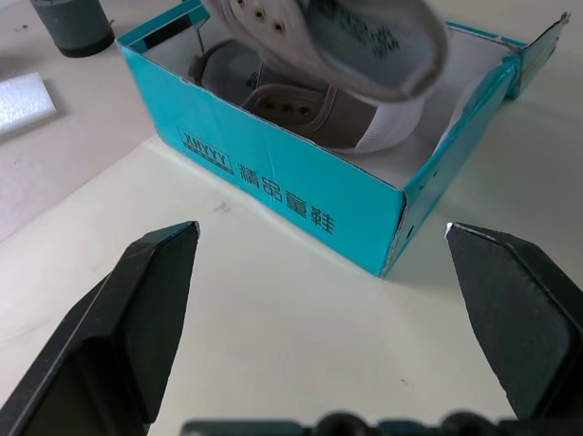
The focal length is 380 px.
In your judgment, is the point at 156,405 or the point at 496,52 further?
the point at 496,52

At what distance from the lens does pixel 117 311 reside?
0.06 metres

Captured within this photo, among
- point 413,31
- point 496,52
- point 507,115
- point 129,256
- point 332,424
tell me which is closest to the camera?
point 332,424

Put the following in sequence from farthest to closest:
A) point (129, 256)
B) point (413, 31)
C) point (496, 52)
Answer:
point (496, 52), point (413, 31), point (129, 256)

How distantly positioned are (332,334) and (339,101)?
14.3 cm

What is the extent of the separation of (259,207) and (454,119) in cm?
13.6

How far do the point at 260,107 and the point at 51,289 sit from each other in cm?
18.2

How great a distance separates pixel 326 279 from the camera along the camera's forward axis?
229 mm

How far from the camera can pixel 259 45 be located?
182 mm

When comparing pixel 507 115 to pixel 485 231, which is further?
pixel 507 115

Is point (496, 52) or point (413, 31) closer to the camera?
point (413, 31)

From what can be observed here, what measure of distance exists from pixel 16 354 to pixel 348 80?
0.24m

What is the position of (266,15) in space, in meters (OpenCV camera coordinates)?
(-0.011, -0.093, 0.169)

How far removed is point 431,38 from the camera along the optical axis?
17.1 centimetres

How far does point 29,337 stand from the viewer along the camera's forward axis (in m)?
0.22

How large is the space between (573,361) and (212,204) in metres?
0.24

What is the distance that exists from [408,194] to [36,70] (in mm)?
425

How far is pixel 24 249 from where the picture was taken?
25.6cm

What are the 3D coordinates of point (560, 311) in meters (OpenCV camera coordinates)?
(0.045, 0.016, 0.061)

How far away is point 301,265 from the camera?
235 mm

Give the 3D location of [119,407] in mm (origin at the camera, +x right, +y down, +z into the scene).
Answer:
(-30, 34, 65)

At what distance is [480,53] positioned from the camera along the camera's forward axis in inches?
8.99

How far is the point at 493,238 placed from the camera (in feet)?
0.27
